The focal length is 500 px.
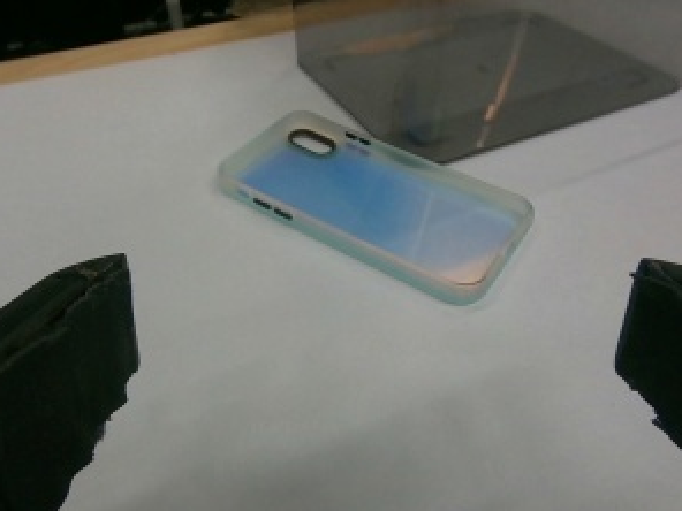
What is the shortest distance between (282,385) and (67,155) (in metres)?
0.200

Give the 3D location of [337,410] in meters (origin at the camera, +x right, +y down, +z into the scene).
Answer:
(-0.001, 0.054, 0.172)

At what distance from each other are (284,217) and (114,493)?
135 millimetres

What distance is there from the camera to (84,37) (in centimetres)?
152.9

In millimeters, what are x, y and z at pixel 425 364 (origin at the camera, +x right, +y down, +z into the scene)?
(31, 40, 186)

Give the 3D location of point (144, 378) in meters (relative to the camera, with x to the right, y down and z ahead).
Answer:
(-0.072, 0.045, 0.180)

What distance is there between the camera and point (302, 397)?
0.576 ft

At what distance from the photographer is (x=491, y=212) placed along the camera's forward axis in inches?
9.72

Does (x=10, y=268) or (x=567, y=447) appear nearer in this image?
(x=567, y=447)

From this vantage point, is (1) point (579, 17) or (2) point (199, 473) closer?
(2) point (199, 473)

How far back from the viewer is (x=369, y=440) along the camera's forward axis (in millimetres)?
164

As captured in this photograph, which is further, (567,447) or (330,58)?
(330,58)

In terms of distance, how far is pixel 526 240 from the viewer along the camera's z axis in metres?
0.234

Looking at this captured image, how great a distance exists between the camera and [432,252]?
22.7 centimetres

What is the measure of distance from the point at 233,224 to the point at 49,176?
0.376 ft

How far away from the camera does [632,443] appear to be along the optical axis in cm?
16.5

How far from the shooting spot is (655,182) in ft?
0.873

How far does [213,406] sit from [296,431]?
31mm

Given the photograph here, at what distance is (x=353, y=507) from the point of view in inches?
5.90

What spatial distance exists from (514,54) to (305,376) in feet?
0.601

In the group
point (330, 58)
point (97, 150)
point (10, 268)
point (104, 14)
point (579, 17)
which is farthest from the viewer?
point (104, 14)

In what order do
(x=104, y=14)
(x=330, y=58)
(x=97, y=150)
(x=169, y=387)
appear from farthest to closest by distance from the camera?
(x=104, y=14) → (x=330, y=58) → (x=97, y=150) → (x=169, y=387)

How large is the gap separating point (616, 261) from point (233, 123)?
222mm
